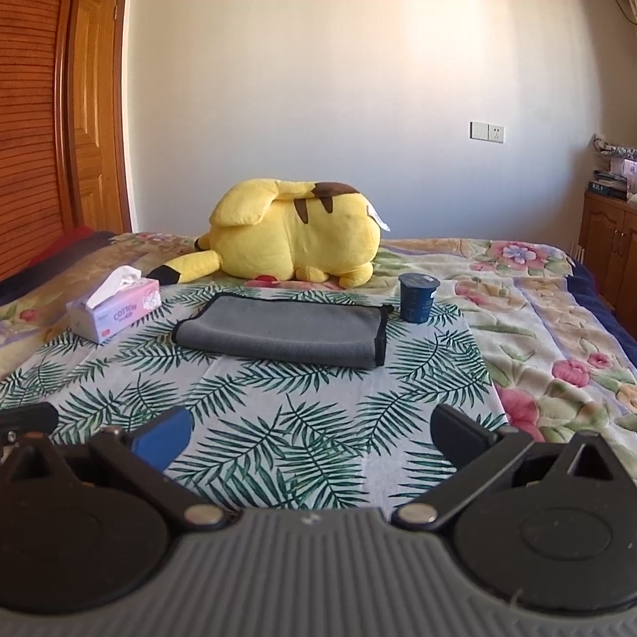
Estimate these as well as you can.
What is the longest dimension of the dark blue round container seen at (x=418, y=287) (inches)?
Around 3.2 inches
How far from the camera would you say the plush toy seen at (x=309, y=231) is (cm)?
Around 75.8 centimetres
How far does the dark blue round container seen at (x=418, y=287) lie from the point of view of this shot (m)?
Around 0.545 metres
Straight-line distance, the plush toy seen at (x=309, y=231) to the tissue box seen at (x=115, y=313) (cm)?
Around 42.8 centimetres
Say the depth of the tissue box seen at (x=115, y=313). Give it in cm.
Around 52.2 centimetres
